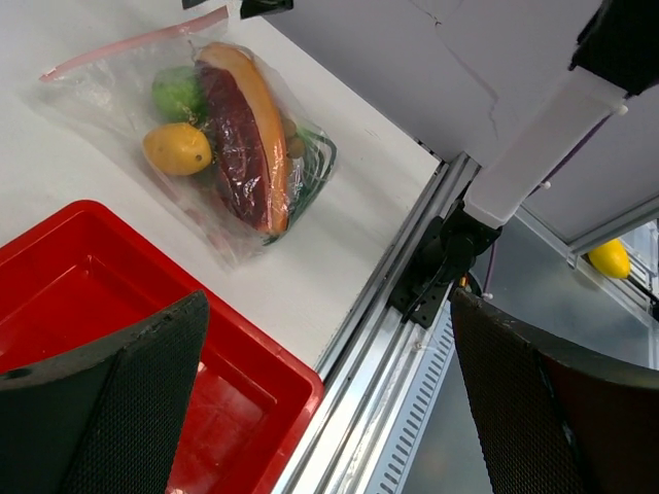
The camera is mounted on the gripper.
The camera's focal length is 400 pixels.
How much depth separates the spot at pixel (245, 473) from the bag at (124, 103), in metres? 0.182 m
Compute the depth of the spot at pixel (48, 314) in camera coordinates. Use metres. 0.370 m
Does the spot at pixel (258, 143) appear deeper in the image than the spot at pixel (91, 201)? yep
